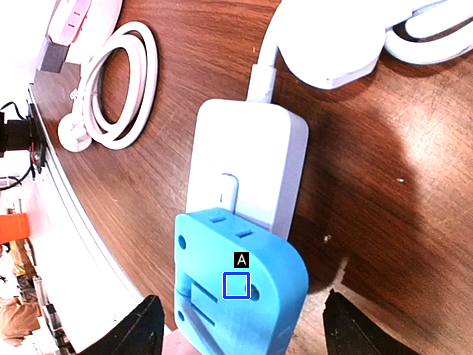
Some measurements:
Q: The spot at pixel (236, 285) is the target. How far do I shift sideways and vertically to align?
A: Left by 0.1 inches / up by 1.1 inches
